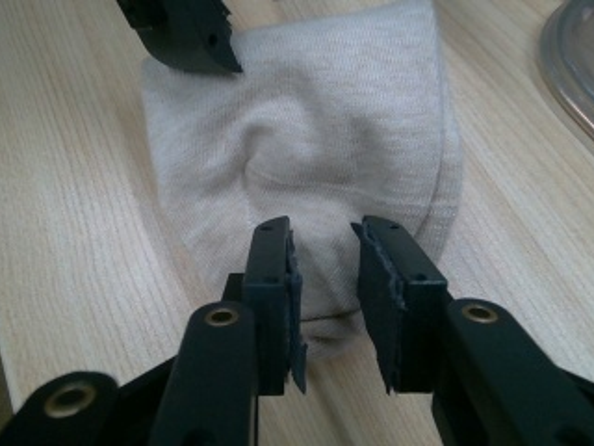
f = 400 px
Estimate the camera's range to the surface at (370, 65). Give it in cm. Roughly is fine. roughly 10 cm
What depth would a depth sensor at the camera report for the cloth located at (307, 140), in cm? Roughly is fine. roughly 10 cm
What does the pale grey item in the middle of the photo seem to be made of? It seems to be made of soft knitted fabric.
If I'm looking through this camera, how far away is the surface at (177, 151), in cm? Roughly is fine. roughly 11 cm
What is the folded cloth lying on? The folded cloth is lying on a light surface with a wood-grain pattern.
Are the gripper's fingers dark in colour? Yes, the gripper's fingers are dark.
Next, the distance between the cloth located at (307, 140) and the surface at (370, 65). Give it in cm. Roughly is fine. roughly 2 cm
